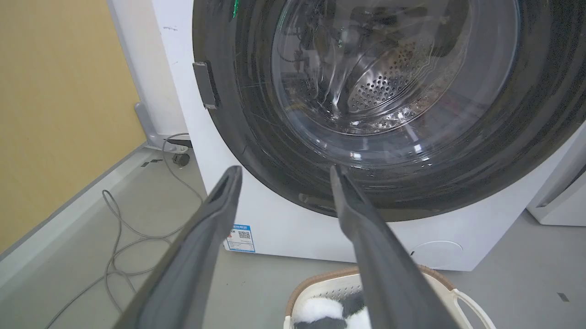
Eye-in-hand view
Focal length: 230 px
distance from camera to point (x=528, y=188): 35.8 cm
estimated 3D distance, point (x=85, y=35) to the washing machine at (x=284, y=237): 89.0 cm
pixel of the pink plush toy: No pink plush toy in this image
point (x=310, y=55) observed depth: 32.4 cm
